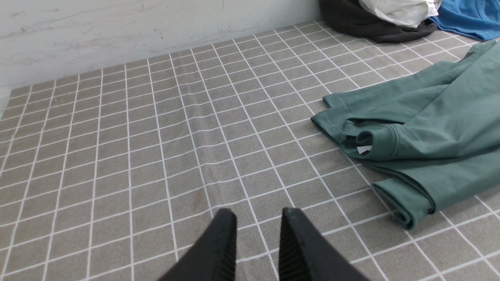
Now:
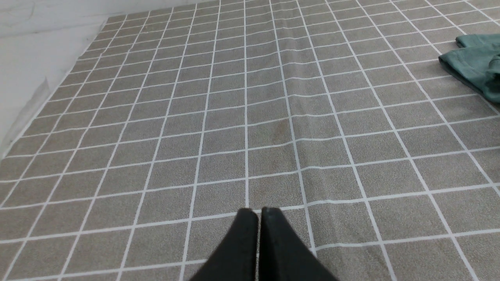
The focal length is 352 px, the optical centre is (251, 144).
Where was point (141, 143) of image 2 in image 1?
[75, 231]
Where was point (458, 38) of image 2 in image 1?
[324, 97]
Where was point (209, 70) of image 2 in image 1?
[127, 144]
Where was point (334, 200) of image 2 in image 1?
[246, 257]
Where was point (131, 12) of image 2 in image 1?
[35, 82]
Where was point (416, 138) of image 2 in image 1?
[299, 193]
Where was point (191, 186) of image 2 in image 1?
[129, 266]
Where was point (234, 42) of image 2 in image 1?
[146, 111]
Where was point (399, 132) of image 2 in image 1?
[287, 189]
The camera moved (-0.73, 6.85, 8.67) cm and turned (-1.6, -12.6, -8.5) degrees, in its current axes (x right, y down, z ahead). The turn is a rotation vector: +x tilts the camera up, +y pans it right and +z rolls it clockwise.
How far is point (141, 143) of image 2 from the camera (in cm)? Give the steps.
Match in image 1: (75, 231)
Lens distortion: small
Without the rotation = (75, 231) rotated by (1.6, 12.6, 8.5) degrees = (155, 195)
Parallax in y = 195 - 143 = 52 px
Pixels from centre = 195 - 144 = 51 px
Depth = (focal length * move down - pixels from centre * move ahead) / parallax = (352 * 6.85 - 51 * 8.67) / 52 = (2411.2 - 442.17) / 52 = 1969.03 / 52 = 37.9 cm
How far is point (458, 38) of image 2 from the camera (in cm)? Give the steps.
Match in image 1: (324, 97)
Lens distortion: small
Without the rotation = (324, 97) rotated by (1.6, 12.6, 8.5) degrees = (418, 101)
Parallax in y = 101 - 38 = 63 px
Pixels from centre = 101 - 144 = -43 px
Depth = (focal length * move down - pixels from centre * move ahead) / parallax = (352 * 6.85 - (-43) * 8.67) / 63 = (2411.2 - (-372.81)) / 63 = 2784.01 / 63 = 44.2 cm
